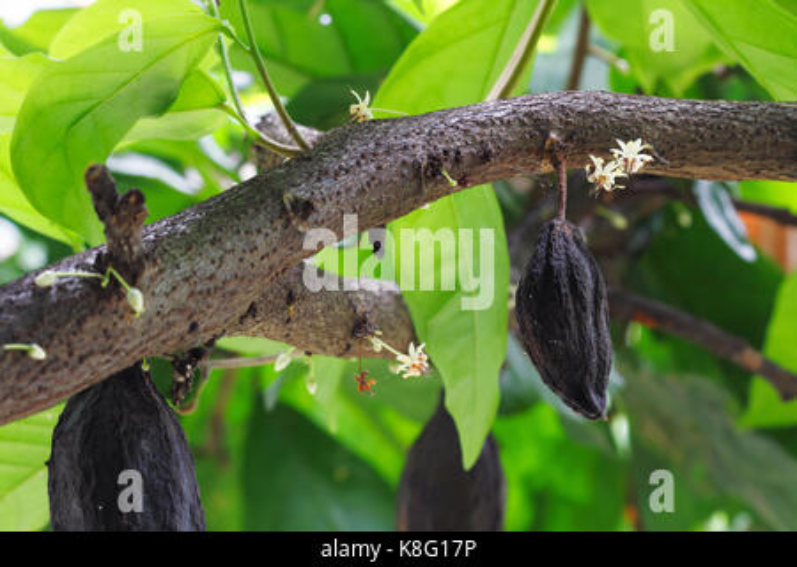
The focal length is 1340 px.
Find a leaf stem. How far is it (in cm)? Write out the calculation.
Pixel: (261, 135)
Endpoints: (218, 107), (294, 156)
Span in pixels = sqrt((294 - 218)^2 + (156 - 107)^2) = 90 px
Physical span: about 5.3 cm
Distance = focal length * physical span / span in pixels = 1340 * 5.3 / 90 = 78.9 cm
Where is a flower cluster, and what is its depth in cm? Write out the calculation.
Pixel: (105, 279)
Endpoints: (39, 273), (142, 295)
Span in pixels = sqrt((142 - 39)^2 + (295 - 273)^2) = 105 px
Physical span: about 4.9 cm
Distance = focal length * physical span / span in pixels = 1340 * 4.9 / 105 = 62.5 cm
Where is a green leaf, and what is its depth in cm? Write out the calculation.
Pixel: (98, 112)
Endpoints: (25, 194), (190, 15)
Span in pixels = sqrt((190 - 25)^2 + (194 - 15)^2) = 243 px
Physical span: about 13.3 cm
Distance = focal length * physical span / span in pixels = 1340 * 13.3 / 243 = 73.3 cm
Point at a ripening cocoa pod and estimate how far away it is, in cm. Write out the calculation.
Pixel: (567, 318)
Endpoints: (551, 220), (583, 415)
Span in pixels = sqrt((583 - 551)^2 + (415 - 220)^2) = 198 px
Physical span: about 10.1 cm
Distance = focal length * physical span / span in pixels = 1340 * 10.1 / 198 = 68.4 cm
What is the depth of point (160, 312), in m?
0.647
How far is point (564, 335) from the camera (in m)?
0.679
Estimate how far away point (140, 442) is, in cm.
66.9
